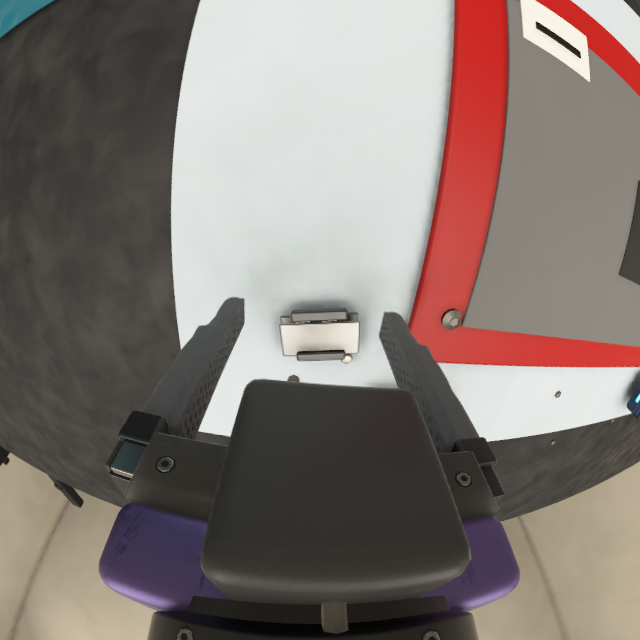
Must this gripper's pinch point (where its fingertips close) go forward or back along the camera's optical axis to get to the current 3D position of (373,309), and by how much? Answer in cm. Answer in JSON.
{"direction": "forward", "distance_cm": 3.0}

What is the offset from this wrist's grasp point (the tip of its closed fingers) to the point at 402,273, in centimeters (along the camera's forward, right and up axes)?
(1.9, 5.9, 3.0)

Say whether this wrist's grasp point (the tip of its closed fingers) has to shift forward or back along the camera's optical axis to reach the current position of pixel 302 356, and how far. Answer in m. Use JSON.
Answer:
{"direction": "forward", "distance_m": 0.028}

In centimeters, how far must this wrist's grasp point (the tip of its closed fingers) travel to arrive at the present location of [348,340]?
4.0

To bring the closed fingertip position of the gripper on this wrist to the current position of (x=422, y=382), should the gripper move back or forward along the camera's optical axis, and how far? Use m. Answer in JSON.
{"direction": "back", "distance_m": 0.061}

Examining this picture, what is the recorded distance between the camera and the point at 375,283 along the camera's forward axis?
0.625ft

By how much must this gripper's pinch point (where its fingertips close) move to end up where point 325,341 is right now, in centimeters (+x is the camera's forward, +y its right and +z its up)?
(2.8, 0.7, -1.6)

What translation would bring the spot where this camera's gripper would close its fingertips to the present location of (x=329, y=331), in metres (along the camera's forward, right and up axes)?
(0.025, 0.010, -0.009)

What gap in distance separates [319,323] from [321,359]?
0.084 feet

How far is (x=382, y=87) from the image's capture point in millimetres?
133

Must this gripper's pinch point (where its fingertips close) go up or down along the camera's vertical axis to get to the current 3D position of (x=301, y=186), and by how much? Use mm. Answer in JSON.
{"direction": "up", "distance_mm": 79}

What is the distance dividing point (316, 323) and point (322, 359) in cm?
2.6

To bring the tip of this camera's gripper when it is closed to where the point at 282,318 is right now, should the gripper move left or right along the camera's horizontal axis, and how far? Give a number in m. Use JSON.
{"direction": "left", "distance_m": 0.022}

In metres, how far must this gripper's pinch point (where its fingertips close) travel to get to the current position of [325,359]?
0.042

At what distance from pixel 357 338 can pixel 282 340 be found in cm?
5.1

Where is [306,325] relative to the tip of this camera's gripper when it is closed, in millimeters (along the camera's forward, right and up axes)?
(23, -5, -5)

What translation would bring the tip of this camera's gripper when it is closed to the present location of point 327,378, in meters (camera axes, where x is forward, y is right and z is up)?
(0.056, 0.010, -0.047)

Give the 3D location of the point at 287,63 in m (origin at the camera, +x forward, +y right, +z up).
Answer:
(0.125, -0.020, 0.154)

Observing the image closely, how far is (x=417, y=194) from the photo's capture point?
164 millimetres

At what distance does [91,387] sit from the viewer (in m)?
0.242
